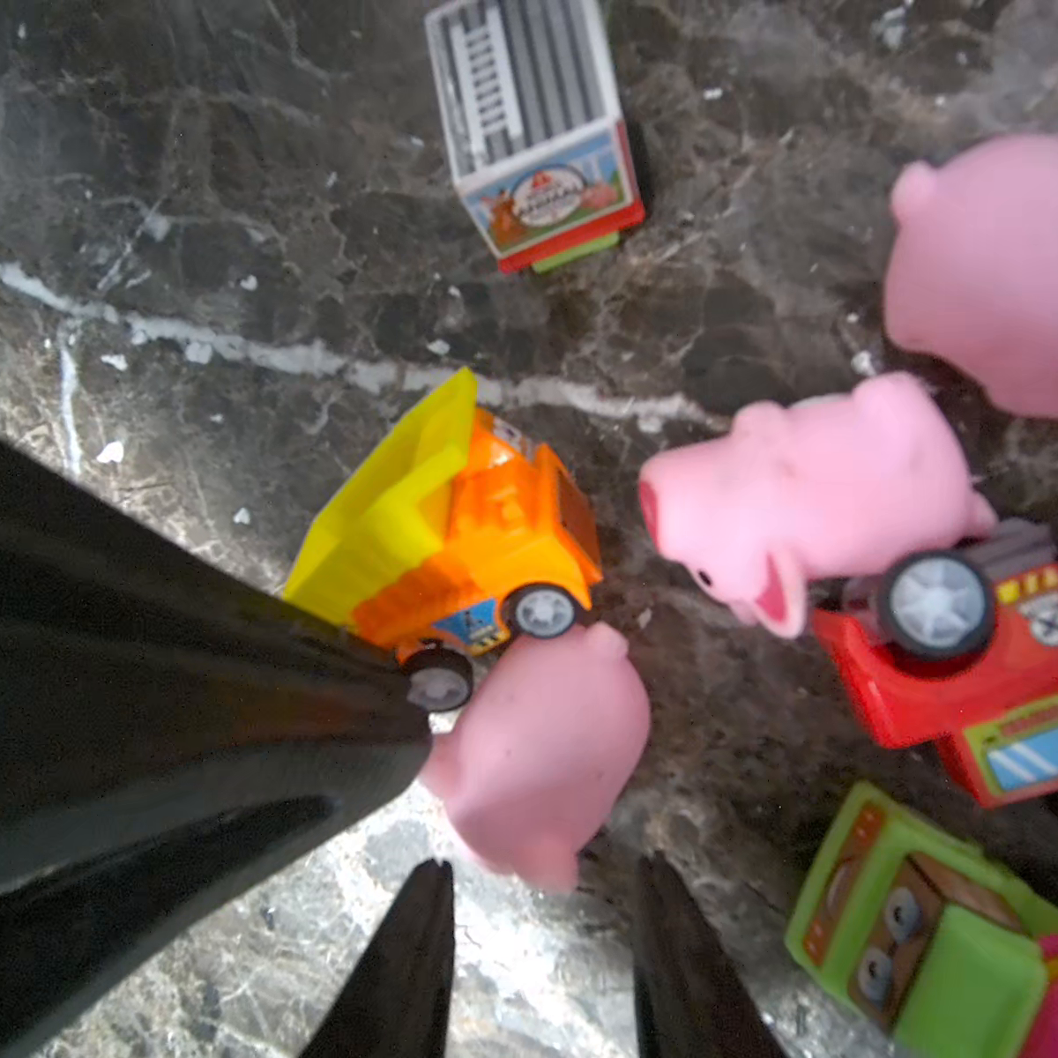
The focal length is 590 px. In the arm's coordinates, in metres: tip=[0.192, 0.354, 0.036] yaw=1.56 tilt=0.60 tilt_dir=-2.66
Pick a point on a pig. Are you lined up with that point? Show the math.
Pig: at (535, 746)
Where the gripper would land, going straight down: (537, 881)
Gap right in the image ≈ 0.000 m
Gap up in the image ≈ 0.020 m
Image right, in the arm's axes = (cos(yaw), sin(yaw)) = (cos(1.56), sin(1.56)) = (0.011, 1.000)
Image up, in the arm's axes = (-sin(yaw), cos(yaw)) = (-1.000, 0.011)
Move = gap right * image right + gap up * image up = 0.000 * (0.011, 1.000) + 0.020 * (-1.000, 0.011) = (-0.020, 0.000) m
Goal = tip + move = (0.192, 0.354) + (-0.020, 0.000) = (0.172, 0.354) m
Length of the move = sqrt((-0.020)^2 + 0.000^2) = 0.02000 m
Lined up (within 0.02 m)? 0.02000 >= 0.02, so no
